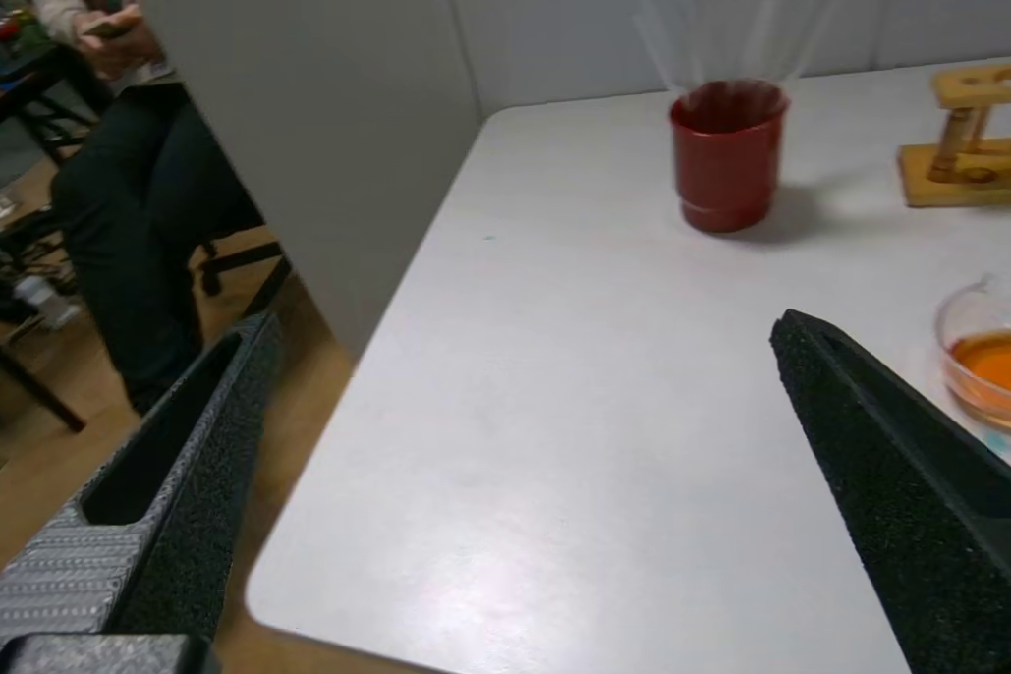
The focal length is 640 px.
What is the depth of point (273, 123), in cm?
88.1
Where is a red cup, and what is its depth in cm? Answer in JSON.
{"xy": [708, 148], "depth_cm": 44.3}
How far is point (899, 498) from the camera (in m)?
0.086
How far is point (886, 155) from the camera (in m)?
0.503
